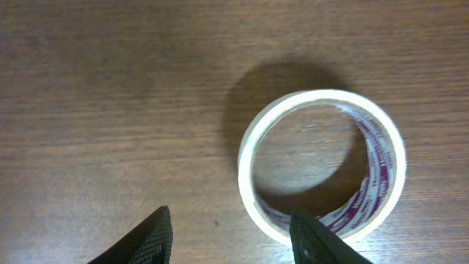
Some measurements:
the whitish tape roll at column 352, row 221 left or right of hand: right
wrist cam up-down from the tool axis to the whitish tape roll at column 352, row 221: 3.8 cm down
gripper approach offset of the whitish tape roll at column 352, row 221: 3.6 cm
